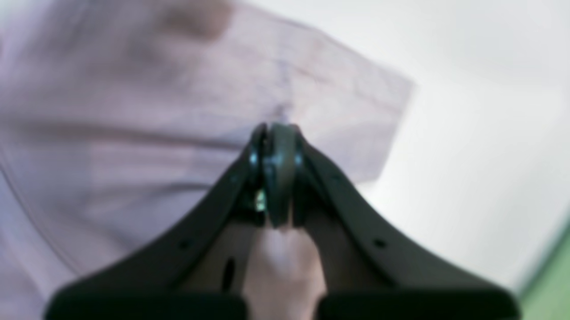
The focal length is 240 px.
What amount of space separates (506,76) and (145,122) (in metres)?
0.178

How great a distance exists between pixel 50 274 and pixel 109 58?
0.315 feet

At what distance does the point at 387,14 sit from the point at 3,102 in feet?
0.487

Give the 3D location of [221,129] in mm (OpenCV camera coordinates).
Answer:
(-27, -13, 103)

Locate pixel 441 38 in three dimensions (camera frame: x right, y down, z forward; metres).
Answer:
(0.072, -0.057, 0.113)

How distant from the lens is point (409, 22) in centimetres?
10.7

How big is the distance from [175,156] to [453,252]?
18.5 cm

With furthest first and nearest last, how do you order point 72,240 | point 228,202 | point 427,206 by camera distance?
point 427,206 → point 72,240 → point 228,202

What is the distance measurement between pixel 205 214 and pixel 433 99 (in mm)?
120

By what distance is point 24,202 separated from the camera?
0.093 metres

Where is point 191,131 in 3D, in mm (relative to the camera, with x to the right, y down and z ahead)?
(-39, -12, 101)

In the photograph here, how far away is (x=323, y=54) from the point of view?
10.3 cm

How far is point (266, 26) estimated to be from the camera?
0.312 feet

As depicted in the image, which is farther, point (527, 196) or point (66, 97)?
point (527, 196)

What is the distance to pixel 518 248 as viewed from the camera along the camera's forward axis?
184mm

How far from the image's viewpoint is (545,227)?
18.4 cm

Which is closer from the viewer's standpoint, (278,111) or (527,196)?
(278,111)

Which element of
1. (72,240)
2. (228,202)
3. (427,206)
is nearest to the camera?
(228,202)

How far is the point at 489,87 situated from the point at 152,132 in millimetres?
166

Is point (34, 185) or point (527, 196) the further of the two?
point (527, 196)

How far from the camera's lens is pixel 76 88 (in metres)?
0.086

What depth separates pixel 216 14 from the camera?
90mm

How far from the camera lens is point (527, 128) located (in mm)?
144
